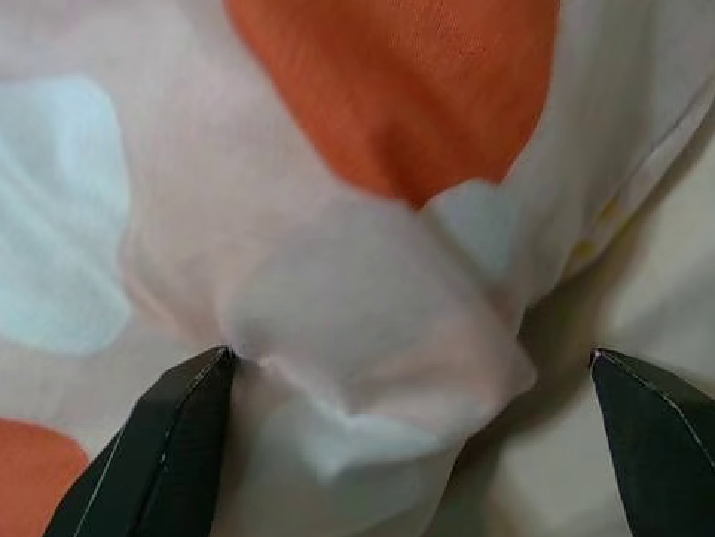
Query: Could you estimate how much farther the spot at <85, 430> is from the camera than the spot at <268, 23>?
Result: 26 millimeters
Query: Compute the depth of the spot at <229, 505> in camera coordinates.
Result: 99 millimeters
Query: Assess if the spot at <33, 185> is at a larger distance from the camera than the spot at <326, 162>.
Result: Yes
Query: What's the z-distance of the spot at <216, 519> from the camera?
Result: 100 millimeters
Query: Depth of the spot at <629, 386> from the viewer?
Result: 97 millimeters
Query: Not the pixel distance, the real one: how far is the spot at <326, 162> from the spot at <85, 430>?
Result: 67 millimeters
